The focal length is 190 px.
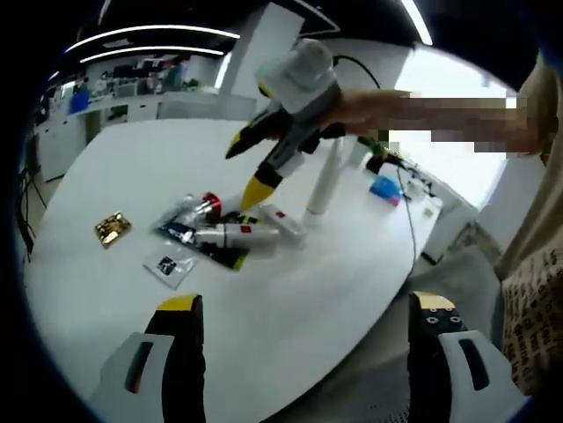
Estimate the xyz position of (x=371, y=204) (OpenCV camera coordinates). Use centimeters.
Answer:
(23.5, -4.0, 58.2)

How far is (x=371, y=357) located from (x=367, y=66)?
2.99 metres

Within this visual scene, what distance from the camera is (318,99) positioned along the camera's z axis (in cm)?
15.7

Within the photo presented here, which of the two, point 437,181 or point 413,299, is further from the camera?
point 437,181

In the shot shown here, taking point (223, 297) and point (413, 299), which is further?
point (223, 297)

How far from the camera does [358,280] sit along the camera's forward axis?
0.940 feet

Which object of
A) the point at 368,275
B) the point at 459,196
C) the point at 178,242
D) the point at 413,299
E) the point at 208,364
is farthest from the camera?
the point at 459,196

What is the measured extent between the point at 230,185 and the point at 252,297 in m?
0.27

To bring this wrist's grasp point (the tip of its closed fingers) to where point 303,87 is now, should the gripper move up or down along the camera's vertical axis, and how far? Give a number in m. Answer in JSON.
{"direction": "up", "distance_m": 0.168}

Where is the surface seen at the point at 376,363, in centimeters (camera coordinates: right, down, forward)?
(9.7, 18.5, 16.7)

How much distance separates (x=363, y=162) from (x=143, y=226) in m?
1.14

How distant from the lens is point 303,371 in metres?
0.15

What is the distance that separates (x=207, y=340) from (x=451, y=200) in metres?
2.26

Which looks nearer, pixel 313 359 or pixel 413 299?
pixel 413 299

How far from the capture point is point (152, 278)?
0.541 ft

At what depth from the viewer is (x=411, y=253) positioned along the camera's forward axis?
1.363 ft

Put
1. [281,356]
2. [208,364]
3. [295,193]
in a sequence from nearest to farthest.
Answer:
[208,364]
[281,356]
[295,193]

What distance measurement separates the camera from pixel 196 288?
185 millimetres

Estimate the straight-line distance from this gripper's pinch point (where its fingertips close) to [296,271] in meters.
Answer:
0.14

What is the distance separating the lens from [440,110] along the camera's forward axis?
141 millimetres

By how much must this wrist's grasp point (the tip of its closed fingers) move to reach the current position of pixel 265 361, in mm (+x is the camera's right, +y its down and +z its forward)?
(-33, 97, 21)

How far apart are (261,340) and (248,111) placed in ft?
6.65

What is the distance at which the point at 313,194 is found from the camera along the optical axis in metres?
0.33

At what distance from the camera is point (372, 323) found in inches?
8.70

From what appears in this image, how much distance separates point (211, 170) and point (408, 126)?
0.42 meters

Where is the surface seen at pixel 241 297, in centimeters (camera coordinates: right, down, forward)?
(-7.0, 9.5, 20.0)

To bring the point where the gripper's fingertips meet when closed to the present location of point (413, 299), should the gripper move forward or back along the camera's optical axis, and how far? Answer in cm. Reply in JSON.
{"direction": "back", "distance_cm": 3.4}
